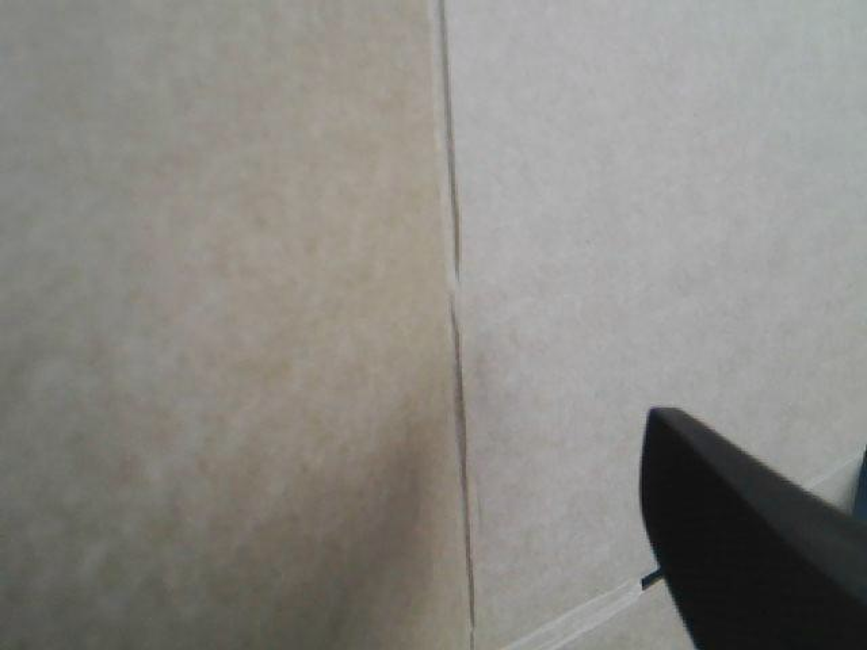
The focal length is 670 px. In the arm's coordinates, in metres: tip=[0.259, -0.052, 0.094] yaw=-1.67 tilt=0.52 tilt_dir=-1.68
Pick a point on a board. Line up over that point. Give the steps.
Board: pixel (650, 205)
Going straight down, the gripper lands at: (377, 408)
Offset right in the picture ≈ 0.079 m
Offset up in the picture ≈ 0.031 m
Picture right, in the arm's axes = (cos(yaw), sin(yaw)) = (cos(-1.67), sin(-1.67)) = (-0.099, -0.995)
Picture up, in the arm's axes = (-sin(yaw), cos(yaw)) = (0.995, -0.099)
Move = offset right * picture right + offset up * picture up = 0.079 * (-0.099, -0.995) + 0.031 * (0.995, -0.099) = (0.023, -0.082) m
New position = tip + move = (0.259, -0.052) + (0.023, -0.082) = (0.282, -0.134) m
Distance to move = sqrt(0.023^2 + (-0.082)^2) = 0.085 m
Already lined up (within 0.02 m)? 0.085 >= 0.02, so no
